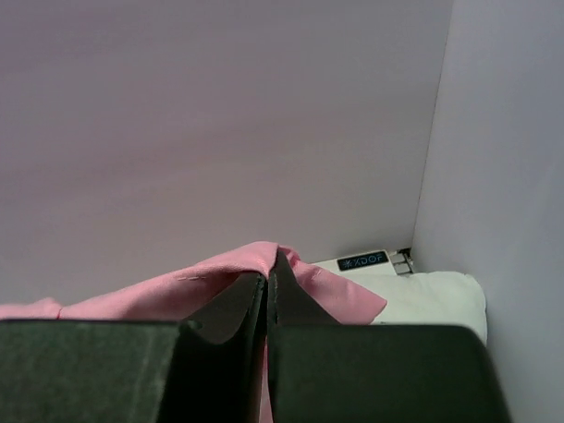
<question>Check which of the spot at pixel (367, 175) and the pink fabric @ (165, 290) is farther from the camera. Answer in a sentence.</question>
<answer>The spot at pixel (367, 175) is the farther one.</answer>
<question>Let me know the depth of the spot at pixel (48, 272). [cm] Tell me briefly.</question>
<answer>About 71.4 centimeters from the camera.</answer>
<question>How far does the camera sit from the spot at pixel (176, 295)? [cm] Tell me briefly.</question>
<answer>14.8 centimeters, roughly.</answer>
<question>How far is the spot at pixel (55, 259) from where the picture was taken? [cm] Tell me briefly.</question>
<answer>Somewhere near 69.1 centimeters.</answer>
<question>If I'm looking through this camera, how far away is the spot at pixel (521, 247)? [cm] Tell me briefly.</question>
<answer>Looks like 43.1 centimeters.</answer>
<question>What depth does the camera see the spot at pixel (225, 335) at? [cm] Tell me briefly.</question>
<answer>Approximately 6.6 centimeters.</answer>
